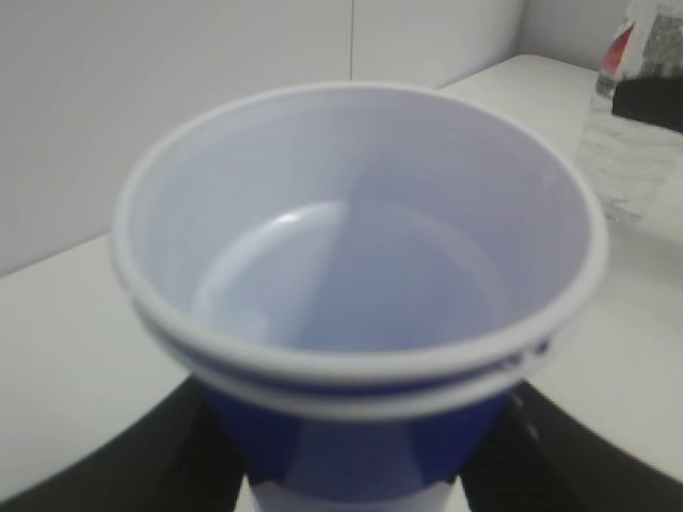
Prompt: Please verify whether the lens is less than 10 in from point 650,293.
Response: no

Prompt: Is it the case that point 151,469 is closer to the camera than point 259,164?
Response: yes

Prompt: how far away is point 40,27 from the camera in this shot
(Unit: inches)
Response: around 12.2 in

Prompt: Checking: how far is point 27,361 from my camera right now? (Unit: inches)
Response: around 11.8 in

